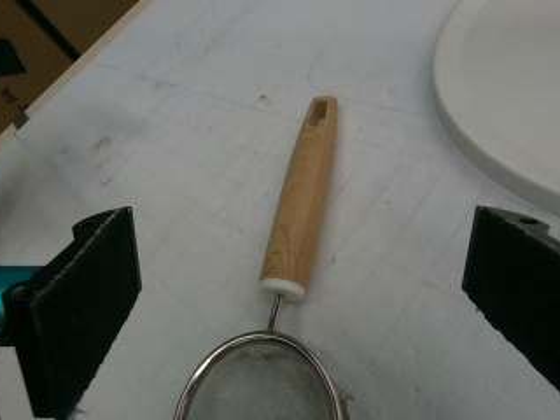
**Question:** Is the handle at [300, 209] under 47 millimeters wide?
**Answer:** Yep

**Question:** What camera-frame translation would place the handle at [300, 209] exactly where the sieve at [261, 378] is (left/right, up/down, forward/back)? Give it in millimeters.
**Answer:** Left 18 millimeters, down 72 millimeters, back 18 millimeters

